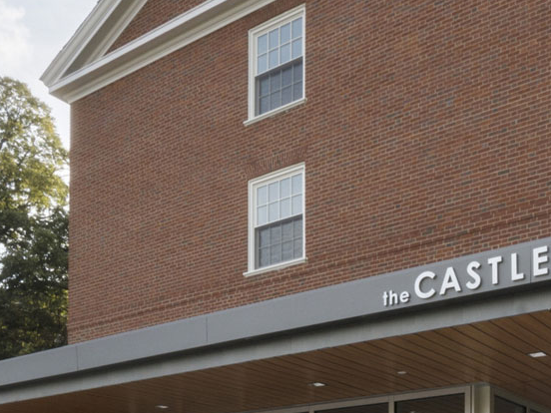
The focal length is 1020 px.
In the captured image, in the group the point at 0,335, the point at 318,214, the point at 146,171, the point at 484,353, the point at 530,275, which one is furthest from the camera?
the point at 0,335

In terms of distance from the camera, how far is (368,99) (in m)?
12.8

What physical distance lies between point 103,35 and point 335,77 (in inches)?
239

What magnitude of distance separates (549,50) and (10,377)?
841cm

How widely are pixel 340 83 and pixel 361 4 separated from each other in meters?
1.05

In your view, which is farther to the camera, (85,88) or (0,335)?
(0,335)

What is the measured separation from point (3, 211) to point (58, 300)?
3.73 m

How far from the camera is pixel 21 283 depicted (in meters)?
37.4

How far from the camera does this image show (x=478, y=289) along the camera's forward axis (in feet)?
28.9

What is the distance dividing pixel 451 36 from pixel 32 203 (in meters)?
30.6

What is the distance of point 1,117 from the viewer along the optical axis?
1565 inches

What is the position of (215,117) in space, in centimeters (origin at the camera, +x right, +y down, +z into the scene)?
(-87, -132, 1541)

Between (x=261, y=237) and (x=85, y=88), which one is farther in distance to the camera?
(x=85, y=88)

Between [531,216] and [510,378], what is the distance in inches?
83.7

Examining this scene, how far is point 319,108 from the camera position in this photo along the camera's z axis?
13.5 meters

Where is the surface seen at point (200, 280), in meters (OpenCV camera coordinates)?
(-1.07, 1.08, 15.05)

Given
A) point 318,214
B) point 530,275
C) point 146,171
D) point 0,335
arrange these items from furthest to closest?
point 0,335
point 146,171
point 318,214
point 530,275

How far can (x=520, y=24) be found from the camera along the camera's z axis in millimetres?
11148

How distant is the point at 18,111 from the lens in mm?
40036

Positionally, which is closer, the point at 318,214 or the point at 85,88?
the point at 318,214

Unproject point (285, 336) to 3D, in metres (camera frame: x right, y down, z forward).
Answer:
(0.12, 1.37, 10.83)

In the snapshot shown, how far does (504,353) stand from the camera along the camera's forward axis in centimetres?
1023

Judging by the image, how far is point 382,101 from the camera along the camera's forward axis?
1260 cm
